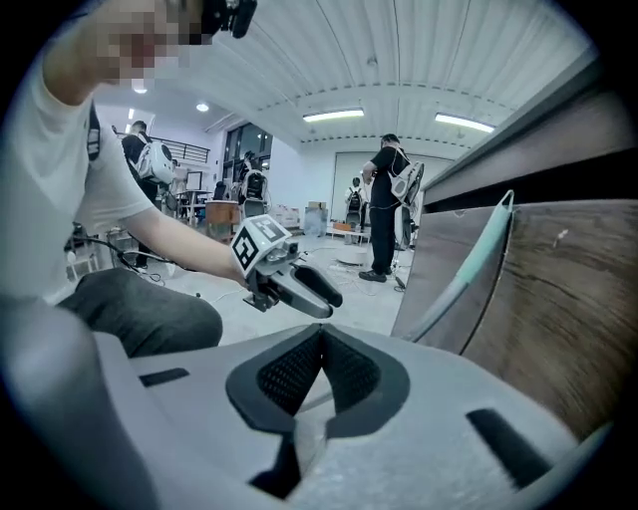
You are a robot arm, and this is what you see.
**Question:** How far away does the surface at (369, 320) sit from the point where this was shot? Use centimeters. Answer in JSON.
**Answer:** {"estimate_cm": 91.8}

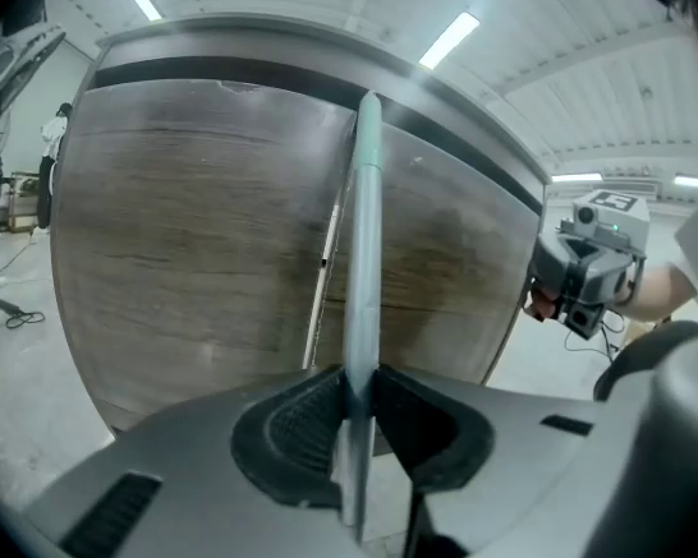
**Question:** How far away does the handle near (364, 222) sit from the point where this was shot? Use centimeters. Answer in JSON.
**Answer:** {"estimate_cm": 11.2}

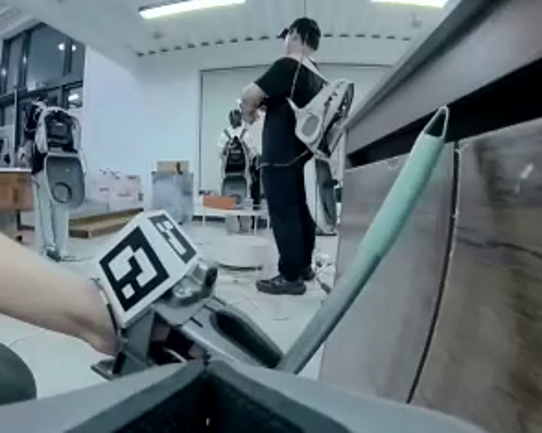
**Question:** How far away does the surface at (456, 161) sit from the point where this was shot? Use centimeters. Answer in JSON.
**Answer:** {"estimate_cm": 20.7}

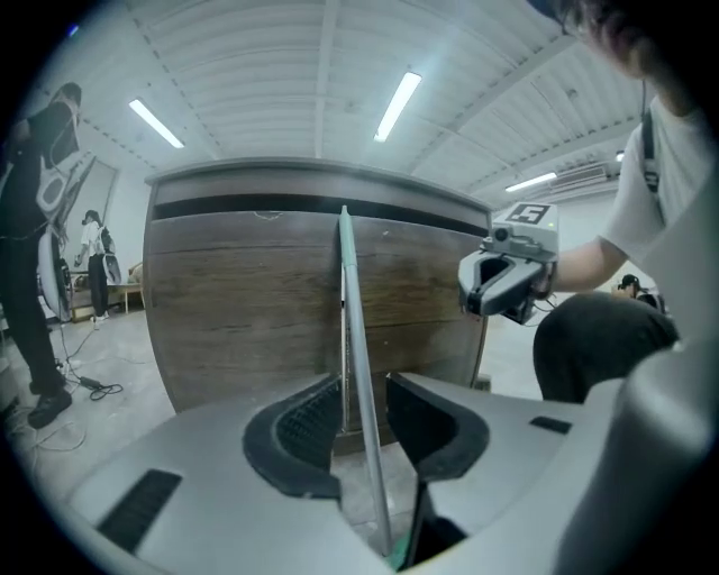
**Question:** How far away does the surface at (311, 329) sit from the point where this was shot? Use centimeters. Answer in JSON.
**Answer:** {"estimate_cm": 29.1}

